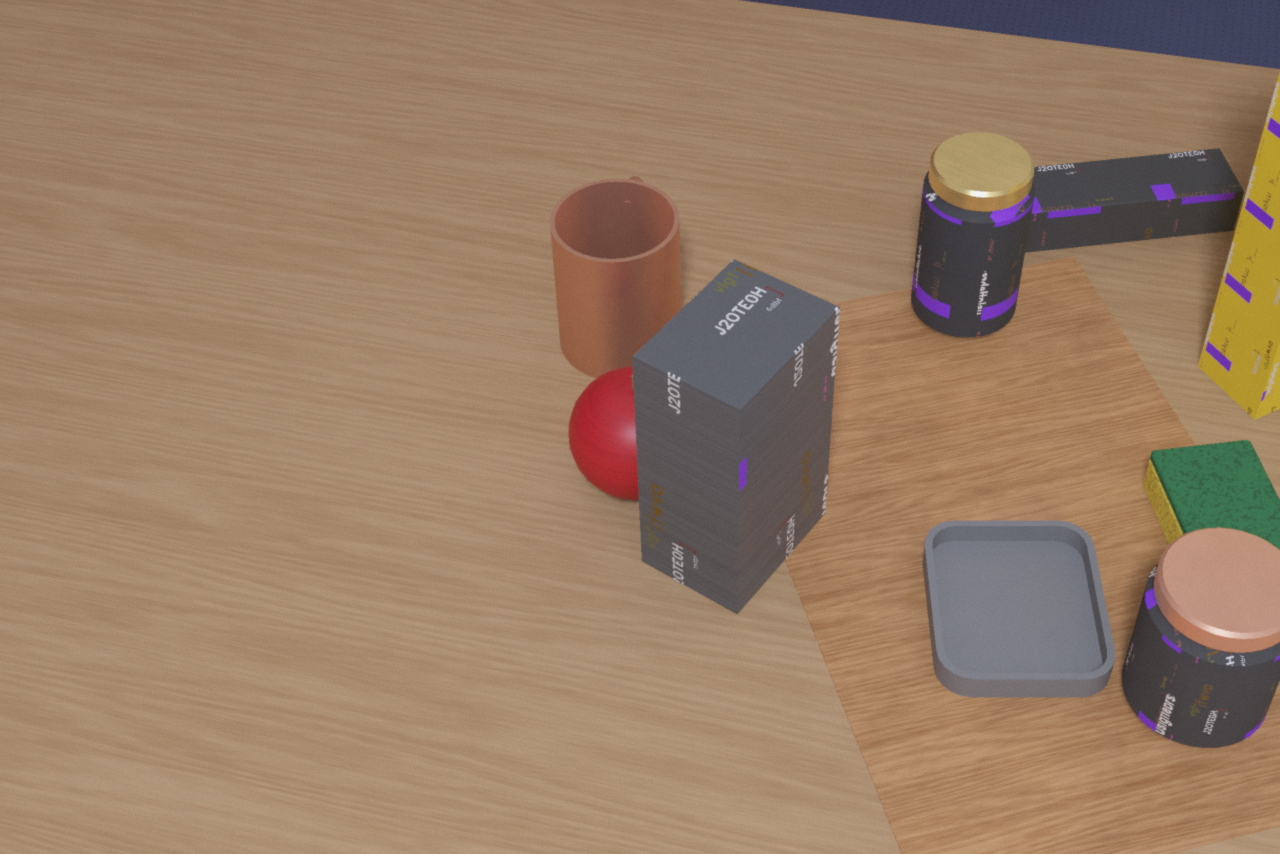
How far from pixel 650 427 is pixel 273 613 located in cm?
24.9

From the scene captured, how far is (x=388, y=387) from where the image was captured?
1126 millimetres

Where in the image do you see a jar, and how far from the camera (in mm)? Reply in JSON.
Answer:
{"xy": [1207, 639], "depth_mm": 861}

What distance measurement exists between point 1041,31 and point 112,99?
5.565ft

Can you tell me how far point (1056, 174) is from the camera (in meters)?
1.20

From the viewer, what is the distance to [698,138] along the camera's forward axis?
1.29 metres

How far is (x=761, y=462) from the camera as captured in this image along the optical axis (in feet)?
3.03

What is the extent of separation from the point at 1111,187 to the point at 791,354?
0.39m

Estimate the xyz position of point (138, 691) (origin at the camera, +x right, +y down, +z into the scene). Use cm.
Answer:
(-27.4, 14.5, 96.9)

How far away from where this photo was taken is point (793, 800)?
2.985ft

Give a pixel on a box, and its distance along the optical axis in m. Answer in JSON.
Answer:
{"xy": [734, 432], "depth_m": 0.887}

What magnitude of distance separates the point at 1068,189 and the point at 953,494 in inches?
10.31

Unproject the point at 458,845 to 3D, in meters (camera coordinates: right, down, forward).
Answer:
(-0.092, 0.212, 0.898)

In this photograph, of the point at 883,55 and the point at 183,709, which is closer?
the point at 183,709

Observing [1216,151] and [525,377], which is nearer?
[525,377]

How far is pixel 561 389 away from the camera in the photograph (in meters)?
1.12

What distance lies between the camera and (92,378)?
1140mm

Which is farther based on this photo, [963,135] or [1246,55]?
[1246,55]

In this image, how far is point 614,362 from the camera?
1.11 m
